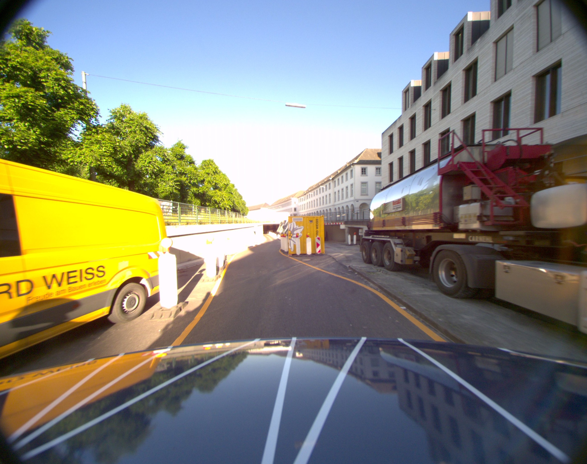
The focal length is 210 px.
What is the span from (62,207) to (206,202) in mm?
28463

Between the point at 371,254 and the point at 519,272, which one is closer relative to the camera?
the point at 519,272

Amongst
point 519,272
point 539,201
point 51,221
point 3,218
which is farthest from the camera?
point 539,201

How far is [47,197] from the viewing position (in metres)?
2.76

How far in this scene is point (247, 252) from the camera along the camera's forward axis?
64.9ft

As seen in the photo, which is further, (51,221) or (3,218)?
(51,221)

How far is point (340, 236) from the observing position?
114ft

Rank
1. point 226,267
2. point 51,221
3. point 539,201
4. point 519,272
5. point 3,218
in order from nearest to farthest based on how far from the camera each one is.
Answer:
point 3,218 < point 51,221 < point 519,272 < point 539,201 < point 226,267

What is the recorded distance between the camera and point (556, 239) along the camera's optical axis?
3012 millimetres

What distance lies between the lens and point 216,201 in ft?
101

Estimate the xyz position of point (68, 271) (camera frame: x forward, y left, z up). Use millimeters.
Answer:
(2864, 3148, -519)

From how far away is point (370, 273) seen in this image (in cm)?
746

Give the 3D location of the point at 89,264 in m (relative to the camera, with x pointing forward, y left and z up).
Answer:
(3.16, 3.14, -0.45)

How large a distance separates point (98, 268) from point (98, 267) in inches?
0.7

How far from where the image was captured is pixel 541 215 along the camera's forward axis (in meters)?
3.20

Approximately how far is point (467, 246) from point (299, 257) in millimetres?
9115

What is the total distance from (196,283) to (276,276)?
2891mm

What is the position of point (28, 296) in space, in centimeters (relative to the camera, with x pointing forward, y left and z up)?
(243, 314, -73)

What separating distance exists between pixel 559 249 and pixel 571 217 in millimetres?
471

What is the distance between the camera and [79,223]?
10.2 feet

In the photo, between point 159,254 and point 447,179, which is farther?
point 447,179

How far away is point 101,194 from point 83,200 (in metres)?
0.44

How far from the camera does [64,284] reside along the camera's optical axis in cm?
281
